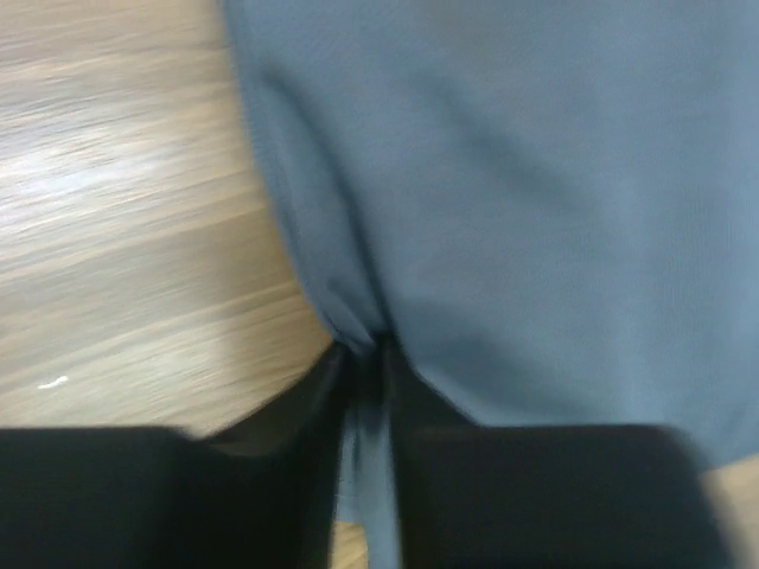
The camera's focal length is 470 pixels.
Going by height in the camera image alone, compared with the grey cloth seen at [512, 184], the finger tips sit lower.
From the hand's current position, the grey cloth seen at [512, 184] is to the right.
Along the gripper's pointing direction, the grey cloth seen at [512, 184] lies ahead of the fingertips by 3.9 cm.
